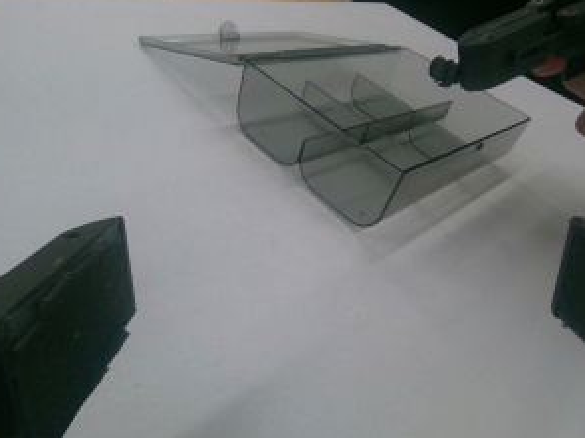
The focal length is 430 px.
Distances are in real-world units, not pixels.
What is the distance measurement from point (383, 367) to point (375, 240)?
3.10 inches

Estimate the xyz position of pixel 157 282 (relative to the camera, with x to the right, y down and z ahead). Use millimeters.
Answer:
(-55, 26, 177)

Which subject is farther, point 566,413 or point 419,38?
point 419,38

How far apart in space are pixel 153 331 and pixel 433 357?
11.7 centimetres

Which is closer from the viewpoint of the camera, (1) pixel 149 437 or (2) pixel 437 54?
(1) pixel 149 437

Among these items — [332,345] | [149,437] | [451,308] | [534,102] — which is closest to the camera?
[149,437]

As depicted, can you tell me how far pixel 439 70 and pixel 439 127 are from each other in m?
0.174

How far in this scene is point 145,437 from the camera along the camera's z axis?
0.132 meters

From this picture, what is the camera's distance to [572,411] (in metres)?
0.181

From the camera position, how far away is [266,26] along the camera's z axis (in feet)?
1.502

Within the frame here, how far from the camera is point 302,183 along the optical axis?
25.8cm

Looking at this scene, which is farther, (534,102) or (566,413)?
(534,102)

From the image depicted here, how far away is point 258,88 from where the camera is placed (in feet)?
0.836

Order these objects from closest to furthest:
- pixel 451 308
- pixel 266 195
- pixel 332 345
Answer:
1. pixel 332 345
2. pixel 451 308
3. pixel 266 195

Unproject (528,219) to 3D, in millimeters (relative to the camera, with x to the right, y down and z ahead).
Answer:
(164, 0, 296)

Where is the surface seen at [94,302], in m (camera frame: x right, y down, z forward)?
(-0.033, 0.014, 0.072)

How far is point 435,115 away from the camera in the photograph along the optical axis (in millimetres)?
350

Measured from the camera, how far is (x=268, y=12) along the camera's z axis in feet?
1.622

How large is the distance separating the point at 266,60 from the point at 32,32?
181mm

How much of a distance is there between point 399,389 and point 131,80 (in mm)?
257

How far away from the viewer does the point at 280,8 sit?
52.0cm

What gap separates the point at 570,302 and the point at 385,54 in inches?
11.98

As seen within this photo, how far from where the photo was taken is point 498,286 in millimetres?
232
